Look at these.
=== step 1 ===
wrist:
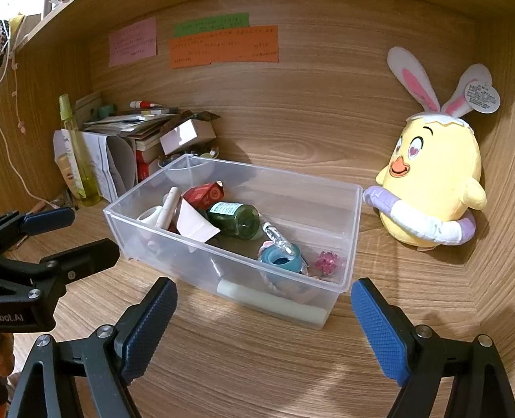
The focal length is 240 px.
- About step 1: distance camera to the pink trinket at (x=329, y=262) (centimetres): 26.2
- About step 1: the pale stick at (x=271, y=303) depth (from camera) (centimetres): 20.4
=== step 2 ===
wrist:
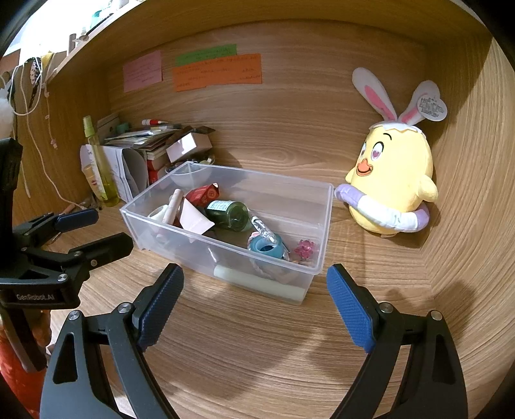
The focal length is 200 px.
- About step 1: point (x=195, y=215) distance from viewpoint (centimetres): 25.0
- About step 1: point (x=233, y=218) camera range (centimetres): 26.4
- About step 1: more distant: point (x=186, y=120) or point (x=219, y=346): point (x=186, y=120)
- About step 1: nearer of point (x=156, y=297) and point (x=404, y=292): point (x=156, y=297)
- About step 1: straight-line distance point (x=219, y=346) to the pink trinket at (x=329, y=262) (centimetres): 15.0
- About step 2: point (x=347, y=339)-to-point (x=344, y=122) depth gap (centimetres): 15.4
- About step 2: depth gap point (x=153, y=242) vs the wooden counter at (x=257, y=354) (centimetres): 9.0
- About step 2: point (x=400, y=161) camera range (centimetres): 19.9
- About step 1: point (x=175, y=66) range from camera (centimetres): 38.1
